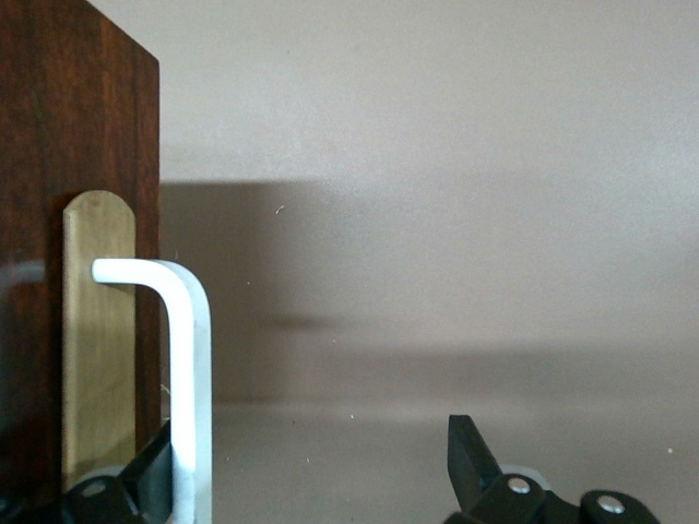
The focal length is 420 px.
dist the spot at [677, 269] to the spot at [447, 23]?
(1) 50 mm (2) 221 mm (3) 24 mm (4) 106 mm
2

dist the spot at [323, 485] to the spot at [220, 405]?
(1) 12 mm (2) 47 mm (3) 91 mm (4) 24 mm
3

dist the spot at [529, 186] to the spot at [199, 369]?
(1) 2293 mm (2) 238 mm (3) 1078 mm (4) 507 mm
2

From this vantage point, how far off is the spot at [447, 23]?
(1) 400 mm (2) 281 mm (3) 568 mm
2

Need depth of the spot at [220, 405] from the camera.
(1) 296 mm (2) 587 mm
1

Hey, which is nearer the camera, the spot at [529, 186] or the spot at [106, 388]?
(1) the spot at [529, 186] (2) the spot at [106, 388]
2

